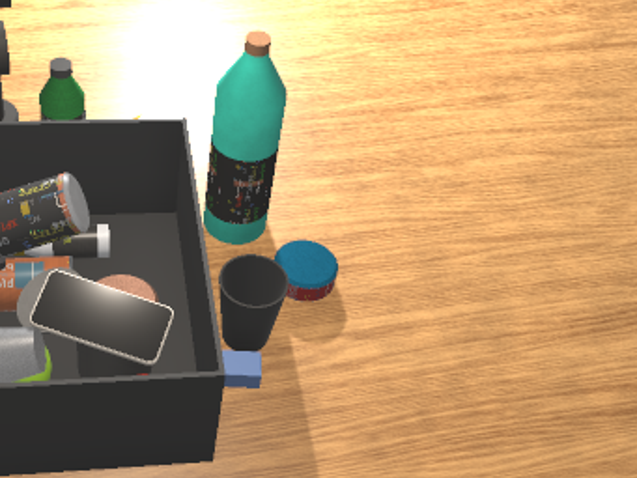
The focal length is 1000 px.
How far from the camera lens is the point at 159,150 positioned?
1.298 meters

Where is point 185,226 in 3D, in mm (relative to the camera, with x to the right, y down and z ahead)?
(-170, -16, 1273)

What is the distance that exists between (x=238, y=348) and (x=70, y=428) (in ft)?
0.881

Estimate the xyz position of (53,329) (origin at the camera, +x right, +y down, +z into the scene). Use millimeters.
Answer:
(-285, 98, 1056)

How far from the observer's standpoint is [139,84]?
1.571 m

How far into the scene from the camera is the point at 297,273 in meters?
1.303

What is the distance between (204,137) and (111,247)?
268mm

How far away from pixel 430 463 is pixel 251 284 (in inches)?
11.91

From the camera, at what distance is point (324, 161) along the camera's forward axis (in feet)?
4.958

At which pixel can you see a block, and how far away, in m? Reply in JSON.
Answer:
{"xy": [241, 368], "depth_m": 1.197}

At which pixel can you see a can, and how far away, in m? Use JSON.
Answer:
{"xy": [307, 269], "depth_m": 1.310}

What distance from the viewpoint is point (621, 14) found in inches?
75.12

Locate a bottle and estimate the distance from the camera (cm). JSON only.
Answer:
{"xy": [243, 144], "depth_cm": 123.7}

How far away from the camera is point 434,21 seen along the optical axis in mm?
1808

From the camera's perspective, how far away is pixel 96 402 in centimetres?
100.7

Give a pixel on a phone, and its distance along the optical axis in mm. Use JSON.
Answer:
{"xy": [101, 318], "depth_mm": 1073}

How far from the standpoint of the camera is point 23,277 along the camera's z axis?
118.9cm
